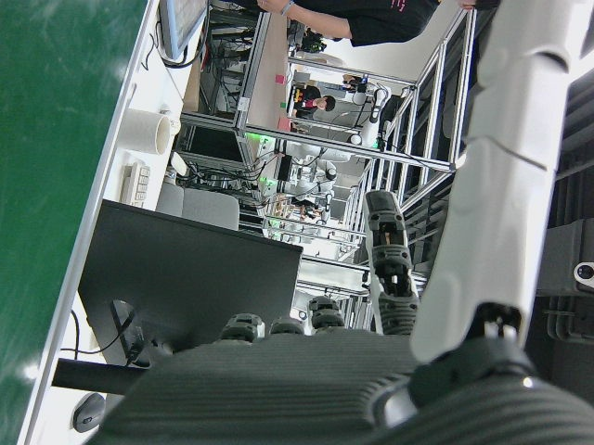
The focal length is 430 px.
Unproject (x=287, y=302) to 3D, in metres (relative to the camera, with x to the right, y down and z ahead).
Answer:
(-0.015, 0.102, 0.568)

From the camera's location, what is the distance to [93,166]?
9.91 inches

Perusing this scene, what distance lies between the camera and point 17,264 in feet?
0.652

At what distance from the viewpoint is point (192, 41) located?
1198 millimetres

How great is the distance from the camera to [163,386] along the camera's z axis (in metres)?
0.100

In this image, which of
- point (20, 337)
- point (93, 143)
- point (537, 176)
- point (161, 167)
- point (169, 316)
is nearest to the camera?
point (537, 176)

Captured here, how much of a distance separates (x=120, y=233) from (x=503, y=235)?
20.61 inches

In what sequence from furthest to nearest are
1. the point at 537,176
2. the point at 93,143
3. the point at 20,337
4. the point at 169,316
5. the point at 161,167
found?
the point at 161,167
the point at 169,316
the point at 93,143
the point at 20,337
the point at 537,176

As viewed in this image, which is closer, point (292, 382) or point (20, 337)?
point (292, 382)

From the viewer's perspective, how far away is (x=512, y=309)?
0.088 m

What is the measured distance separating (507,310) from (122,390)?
65.0 cm

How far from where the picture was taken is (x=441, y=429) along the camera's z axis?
81 mm

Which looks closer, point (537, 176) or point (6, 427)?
point (537, 176)

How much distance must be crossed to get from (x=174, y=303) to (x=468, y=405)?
0.578m

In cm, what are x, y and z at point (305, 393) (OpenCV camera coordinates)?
(0.2, 3.7, 9.5)

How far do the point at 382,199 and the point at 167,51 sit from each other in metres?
0.981

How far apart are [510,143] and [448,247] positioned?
26mm

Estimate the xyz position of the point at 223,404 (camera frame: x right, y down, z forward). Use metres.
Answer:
(-0.016, 0.039, 0.093)

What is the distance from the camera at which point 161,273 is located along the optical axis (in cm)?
57.4

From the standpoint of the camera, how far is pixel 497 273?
88 mm

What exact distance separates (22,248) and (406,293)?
0.594 ft

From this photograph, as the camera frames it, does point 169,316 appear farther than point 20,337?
Yes

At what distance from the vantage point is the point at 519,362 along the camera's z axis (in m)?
0.083
